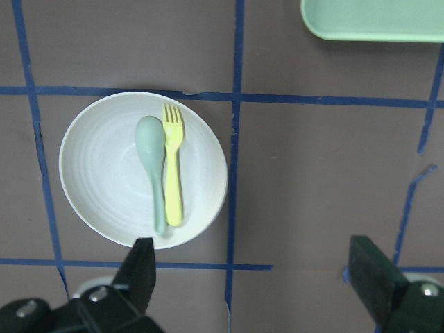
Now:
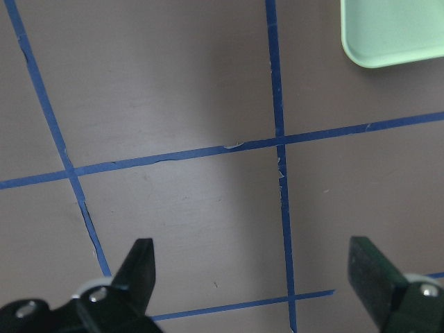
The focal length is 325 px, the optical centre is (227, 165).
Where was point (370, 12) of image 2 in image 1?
out of view
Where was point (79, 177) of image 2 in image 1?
[38, 96]
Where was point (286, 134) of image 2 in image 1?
[242, 91]
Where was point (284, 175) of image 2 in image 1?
[236, 133]
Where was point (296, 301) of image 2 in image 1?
[234, 271]
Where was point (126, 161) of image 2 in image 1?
[87, 88]
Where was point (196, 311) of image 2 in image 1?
hidden
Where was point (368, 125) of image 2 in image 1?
[319, 97]
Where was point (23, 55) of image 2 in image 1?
out of view
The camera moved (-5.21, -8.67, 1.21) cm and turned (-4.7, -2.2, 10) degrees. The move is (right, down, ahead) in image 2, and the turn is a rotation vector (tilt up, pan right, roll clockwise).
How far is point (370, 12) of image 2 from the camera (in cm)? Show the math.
In image 1: out of view, so can't triangulate
Estimated depth ≈ 31.8 cm
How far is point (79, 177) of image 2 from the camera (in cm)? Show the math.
In image 1: (38, 96)
Lens distortion: small
With the camera's turn undone = (38, 96) rotated by (4.7, 2.2, -10) degrees = (40, 103)
Disparity in y = 103 - 177 = -74 px
Pixels from centre = 103 - 165 = -62 px
Depth = (focal length × move down - pixels from centre × move ahead) / disparity = (325 × (-8.67) - (-62) × 1.21) / (-74) = (-2817.75 - (-75.02)) / (-74) = -2742.73 / (-74) = 37.1 cm
